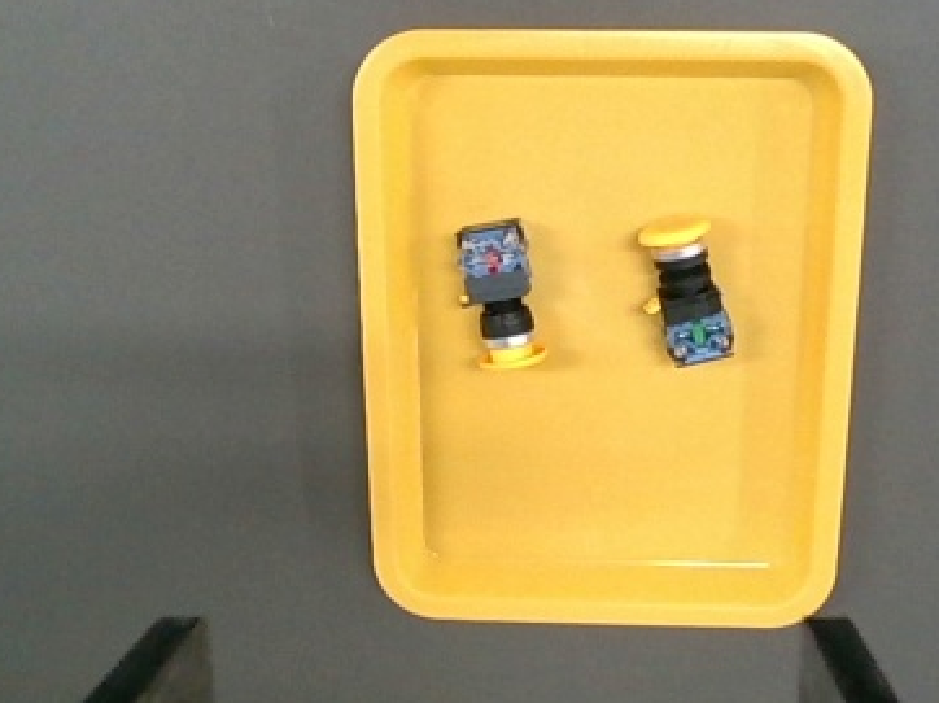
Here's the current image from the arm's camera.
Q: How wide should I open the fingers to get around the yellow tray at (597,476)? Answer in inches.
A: 10.4 inches
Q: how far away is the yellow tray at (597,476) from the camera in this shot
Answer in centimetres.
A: 58.8 centimetres
